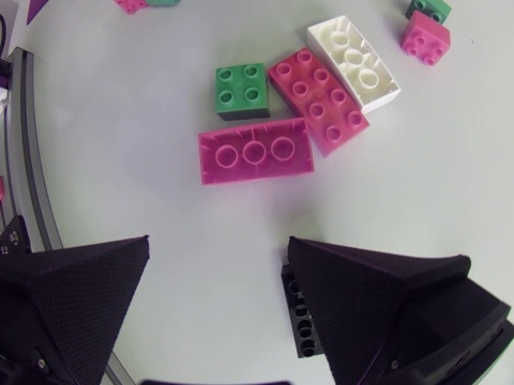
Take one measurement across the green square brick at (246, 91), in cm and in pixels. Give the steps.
Actual span: about 3.1 cm
Edge pixels: (215, 93), (267, 90)
Span in the image = sqrt((267 - 215)^2 + (93 - 90)^2) = 52 px
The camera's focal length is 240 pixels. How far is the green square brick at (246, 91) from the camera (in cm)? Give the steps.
Depth = focal length * actual span / span in the image = 240 * 3.1 / 52 = 14.3 cm
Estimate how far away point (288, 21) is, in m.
0.153
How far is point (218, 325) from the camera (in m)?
0.154
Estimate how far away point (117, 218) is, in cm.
18.4
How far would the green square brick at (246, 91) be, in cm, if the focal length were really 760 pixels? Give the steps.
Depth = focal length * actual span / span in the image = 760 * 3.1 / 52 = 45.3 cm
